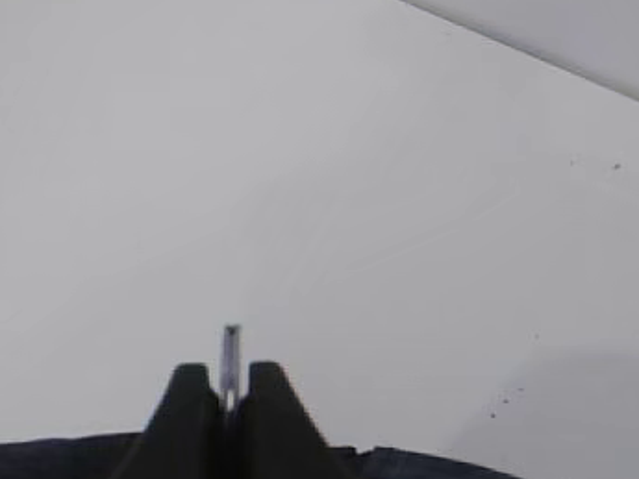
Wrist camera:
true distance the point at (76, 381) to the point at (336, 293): 11.9 centimetres
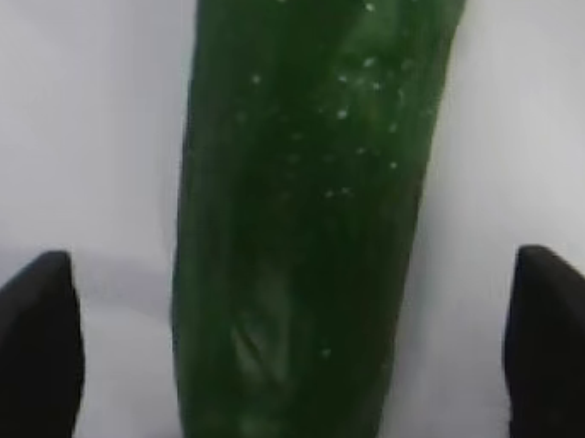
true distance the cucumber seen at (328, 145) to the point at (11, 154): 9.3 centimetres
